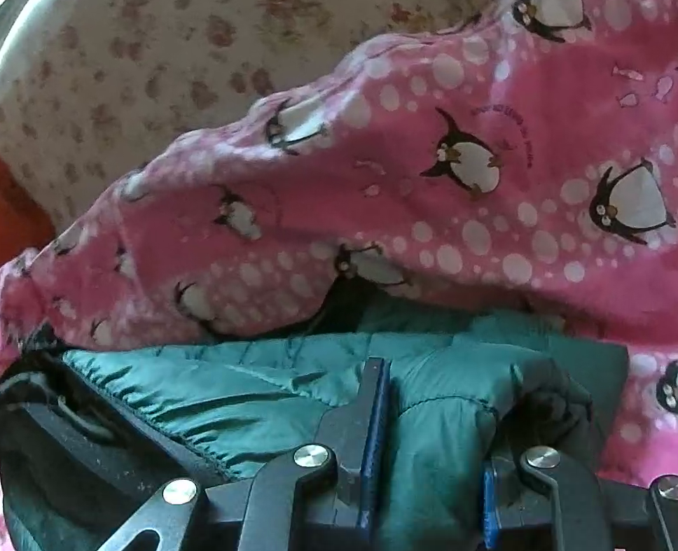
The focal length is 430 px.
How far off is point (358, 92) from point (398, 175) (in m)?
0.06

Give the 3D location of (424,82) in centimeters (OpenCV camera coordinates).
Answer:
(4.9, -11.9, 24.5)

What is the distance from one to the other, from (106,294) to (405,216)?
38.2 cm

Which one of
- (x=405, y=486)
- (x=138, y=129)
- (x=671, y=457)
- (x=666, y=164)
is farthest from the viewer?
(x=138, y=129)

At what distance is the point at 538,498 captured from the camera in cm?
6.7

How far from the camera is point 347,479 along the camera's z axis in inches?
2.94

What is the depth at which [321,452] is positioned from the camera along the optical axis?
8.0 cm

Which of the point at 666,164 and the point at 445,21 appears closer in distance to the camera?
the point at 666,164

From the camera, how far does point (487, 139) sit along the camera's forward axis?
0.24 m

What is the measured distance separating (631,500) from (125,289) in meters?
0.49

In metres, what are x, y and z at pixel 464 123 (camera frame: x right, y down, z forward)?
(0.075, -0.094, 0.248)

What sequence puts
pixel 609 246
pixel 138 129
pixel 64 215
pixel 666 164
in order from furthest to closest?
1. pixel 64 215
2. pixel 138 129
3. pixel 609 246
4. pixel 666 164

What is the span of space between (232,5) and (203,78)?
2.68 inches

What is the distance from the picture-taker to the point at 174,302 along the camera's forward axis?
1.382 ft

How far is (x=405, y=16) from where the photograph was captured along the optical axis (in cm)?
26.7

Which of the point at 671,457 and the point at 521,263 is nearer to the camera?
the point at 671,457

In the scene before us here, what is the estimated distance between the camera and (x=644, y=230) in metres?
0.22

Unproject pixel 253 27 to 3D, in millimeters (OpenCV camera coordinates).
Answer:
(-76, -194, 302)

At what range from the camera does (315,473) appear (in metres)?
0.07

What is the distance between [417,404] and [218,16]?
0.35m

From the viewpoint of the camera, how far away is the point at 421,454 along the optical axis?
83 millimetres

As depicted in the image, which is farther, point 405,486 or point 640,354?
point 640,354
